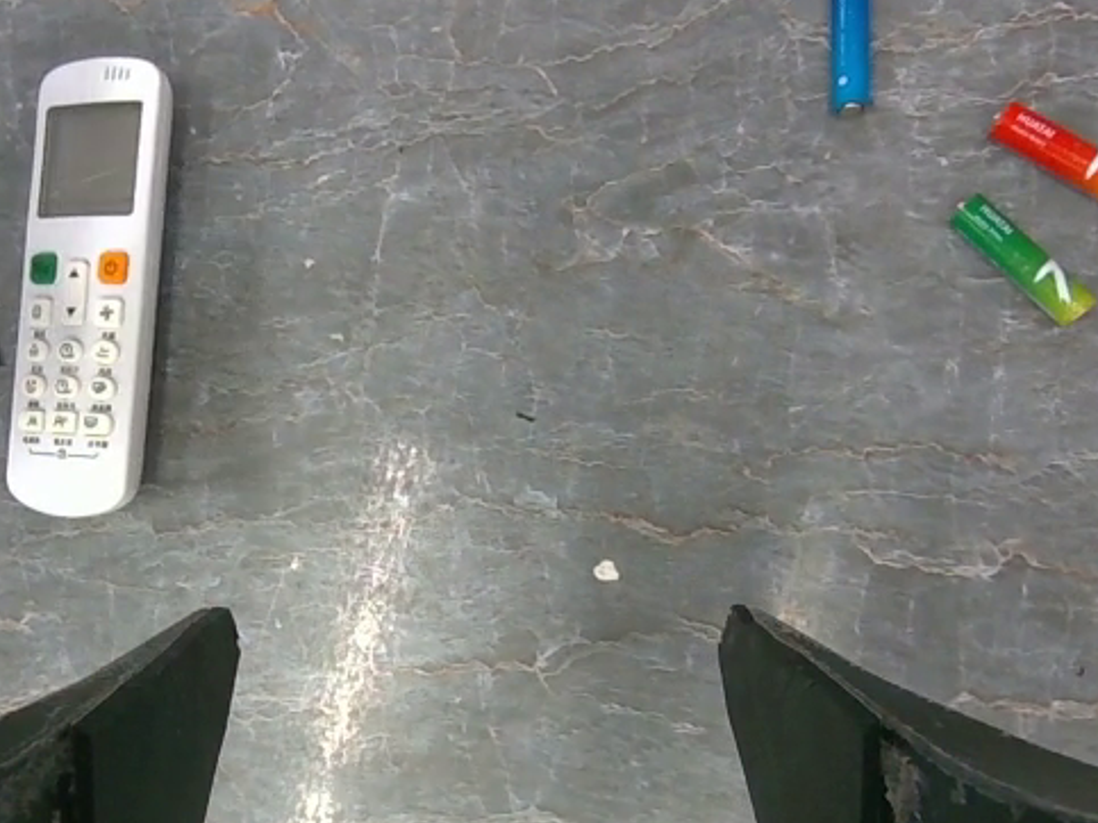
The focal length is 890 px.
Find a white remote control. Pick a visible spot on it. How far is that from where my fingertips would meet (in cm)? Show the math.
Where the fingertips would meet: pixel (473, 631), depth ≈ 14.9 cm
White remote control: pixel (105, 110), depth ≈ 27.8 cm
Ahead = object depth − fingertip depth = 27.8 − 14.9 = 12.9 cm
Right of the fingertips ≈ -11.8 cm
Down from the fingertips ≈ -14.8 cm
Total distance = √(ahead² + right² + down²) = √(12.9² + (-11.8)² + (-14.8)²) = 22.9 cm
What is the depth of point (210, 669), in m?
0.137
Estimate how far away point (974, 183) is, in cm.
24.6
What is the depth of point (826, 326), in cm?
25.3
